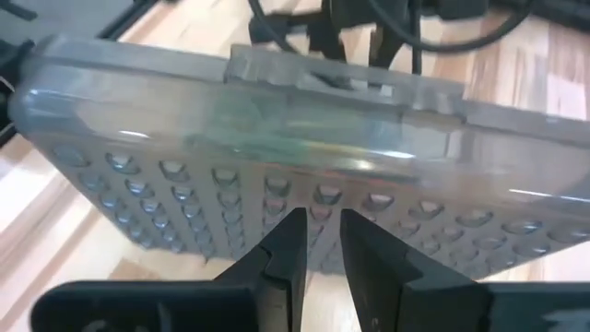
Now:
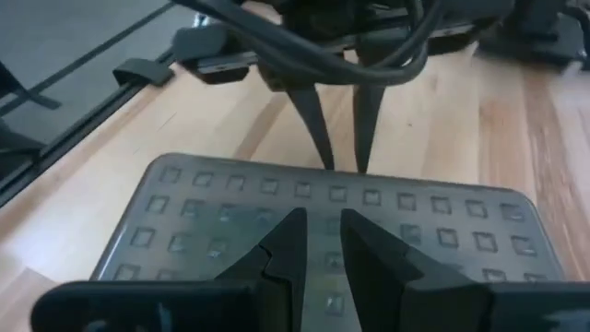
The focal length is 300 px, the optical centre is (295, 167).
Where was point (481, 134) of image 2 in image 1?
[436, 62]
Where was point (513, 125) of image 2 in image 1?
[463, 58]
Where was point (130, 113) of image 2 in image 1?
[150, 24]
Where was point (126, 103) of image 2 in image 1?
[146, 14]
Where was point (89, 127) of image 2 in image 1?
[117, 33]
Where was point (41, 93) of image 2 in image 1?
[14, 0]
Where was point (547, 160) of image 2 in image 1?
[480, 86]
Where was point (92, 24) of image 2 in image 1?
out of view
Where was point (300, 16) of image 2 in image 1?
moved
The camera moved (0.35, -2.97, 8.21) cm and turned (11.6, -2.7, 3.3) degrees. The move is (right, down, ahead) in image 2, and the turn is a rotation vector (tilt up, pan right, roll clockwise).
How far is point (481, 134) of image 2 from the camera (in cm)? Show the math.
Match in image 1: (436, 62)
Lens distortion: small
With the camera's turn undone = (436, 62) rotated by (-11.6, 2.7, -3.3) degrees = (441, 117)
Parallax in x = 441 − 481 = -40 px
Pixels from centre = 441 − 295 = 146 px
Depth = (focal length × move right − pixels from centre × move ahead) ÷ parallax = (300 × 0.35 − 146 × 8.21) ÷ (-40) = (105 − 1198.66) ÷ (-40) = -1093.66 ÷ (-40) = 27.3 cm
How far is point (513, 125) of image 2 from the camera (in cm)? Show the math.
Match in image 1: (463, 58)
Lens distortion: small
With the camera's turn undone = (463, 58) rotated by (-11.6, 2.7, -3.3) degrees = (468, 111)
Parallax in x = 468 − 513 = -45 px
Pixels from centre = 468 − 295 = 173 px
Depth = (focal length × move right − pixels from centre × move ahead) ÷ parallax = (300 × 0.35 − 173 × 8.21) ÷ (-45) = (105 − 1420.33) ÷ (-45) = -1315.33 ÷ (-45) = 29.2 cm
